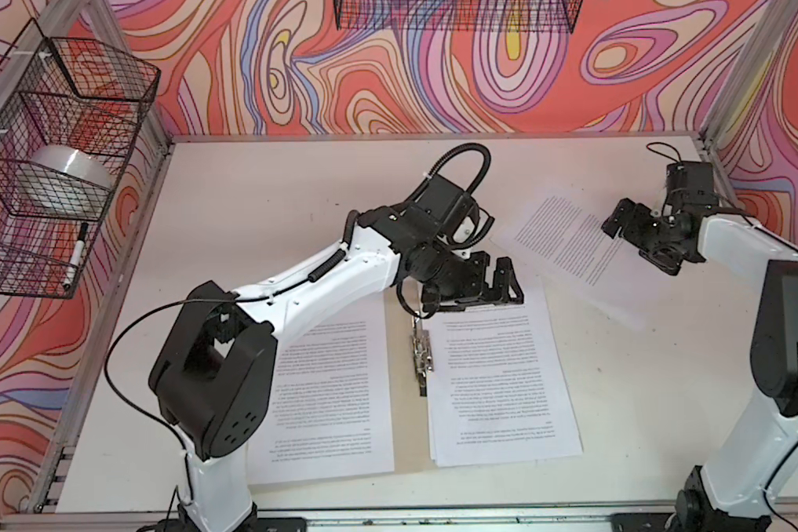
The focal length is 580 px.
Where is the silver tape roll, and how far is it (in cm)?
(61, 180), 71.1 cm
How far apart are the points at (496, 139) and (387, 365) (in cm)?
57.4
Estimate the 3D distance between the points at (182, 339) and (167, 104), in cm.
83.6
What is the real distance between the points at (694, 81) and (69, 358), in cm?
127.8
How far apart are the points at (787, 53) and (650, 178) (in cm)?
32.7
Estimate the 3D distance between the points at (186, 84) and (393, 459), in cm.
81.4
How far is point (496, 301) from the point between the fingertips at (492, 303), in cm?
10.0
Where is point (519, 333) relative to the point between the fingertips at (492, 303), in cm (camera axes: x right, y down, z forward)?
5.9, 6.9, 10.1
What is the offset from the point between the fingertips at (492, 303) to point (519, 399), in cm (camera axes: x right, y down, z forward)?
4.7, 15.5, 3.9
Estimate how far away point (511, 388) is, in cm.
89.2
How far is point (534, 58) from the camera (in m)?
1.147
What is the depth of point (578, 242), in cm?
106.8
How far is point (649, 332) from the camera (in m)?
0.955
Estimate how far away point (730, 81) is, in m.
1.194
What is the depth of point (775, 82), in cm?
107.6
